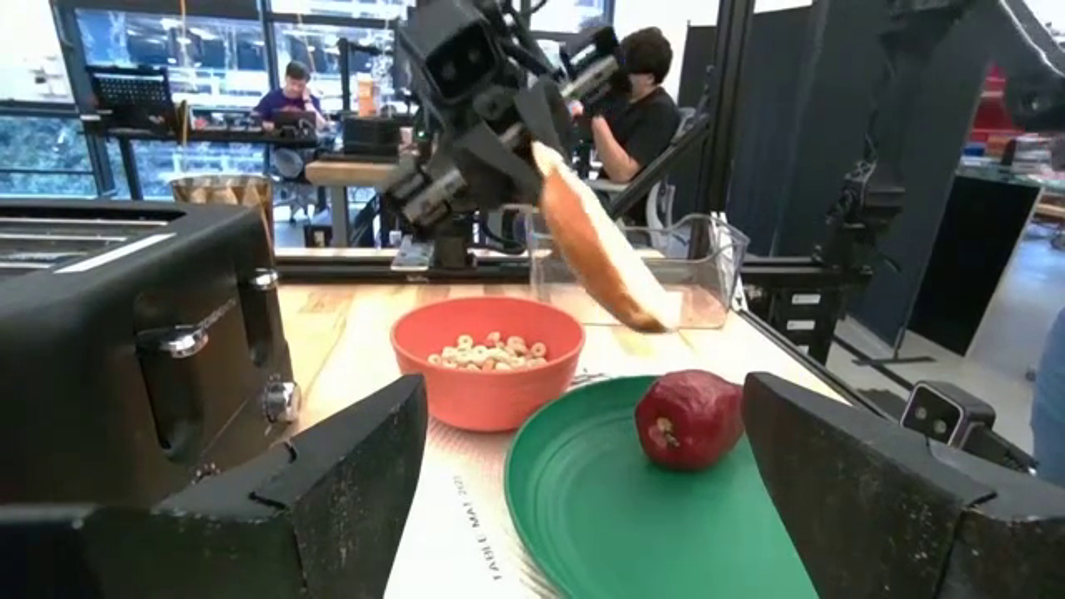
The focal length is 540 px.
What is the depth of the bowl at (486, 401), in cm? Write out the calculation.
True size ≈ 12.5 cm
Edges: (398, 364), (576, 364)
Size in the image = 576 - 398 = 178 px
Distance = focal length * true size / size in the image = 540 * 12.5 / 178 = 37.9 cm
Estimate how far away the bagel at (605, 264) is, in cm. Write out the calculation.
True size ≈ 9.0 cm
Edges: (545, 180), (655, 332)
Size in the image = sqrt((655 - 545)^2 + (332 - 180)^2) = 188 px
Distance = focal length * true size / size in the image = 540 * 9.0 / 188 = 25.9 cm
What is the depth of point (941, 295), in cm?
313.4
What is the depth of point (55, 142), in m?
3.300
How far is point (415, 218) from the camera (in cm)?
35.0
